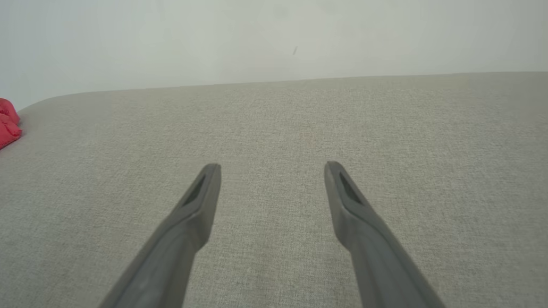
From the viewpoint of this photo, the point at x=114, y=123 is 37.1 cm away.
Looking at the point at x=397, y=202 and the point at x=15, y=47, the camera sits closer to the point at x=397, y=202.
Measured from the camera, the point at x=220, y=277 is 17.7 cm away.
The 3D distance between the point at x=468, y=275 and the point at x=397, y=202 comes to 6.5 cm.
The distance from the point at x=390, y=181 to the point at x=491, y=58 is 46.3 cm.
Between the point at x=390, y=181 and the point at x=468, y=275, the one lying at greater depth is the point at x=390, y=181.
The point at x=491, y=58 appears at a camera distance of 47.7 cm.
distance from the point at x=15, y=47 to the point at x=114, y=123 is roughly 62.5 cm
